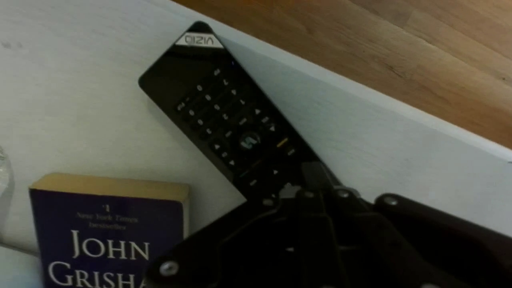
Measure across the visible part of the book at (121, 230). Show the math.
True size: about 10.5 cm
Endpoints: (35, 230), (187, 230)
Size in pixels = 187 - 35 = 152 px
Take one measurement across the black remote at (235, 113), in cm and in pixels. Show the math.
True size: about 5.3 cm
Endpoints: (199, 148), (261, 89)
Size in pixels = sqrt((261 - 199)^2 + (148 - 89)^2) = 86 px
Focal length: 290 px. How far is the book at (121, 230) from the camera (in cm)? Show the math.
Depth = focal length * true size / size in pixels = 290 * 10.5 / 152 = 20.0 cm
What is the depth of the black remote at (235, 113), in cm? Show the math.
Depth = focal length * true size / size in pixels = 290 * 5.3 / 86 = 17.9 cm
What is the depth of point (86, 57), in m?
0.20
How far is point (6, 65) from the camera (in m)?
0.20
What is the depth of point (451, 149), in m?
0.21
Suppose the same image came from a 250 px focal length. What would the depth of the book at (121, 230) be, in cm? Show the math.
Depth = focal length * true size / size in pixels = 250 * 10.5 / 152 = 17.3 cm
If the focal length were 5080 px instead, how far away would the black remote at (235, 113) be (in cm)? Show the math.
Depth = focal length * true size / size in pixels = 5080 * 5.3 / 86 = 313.1 cm
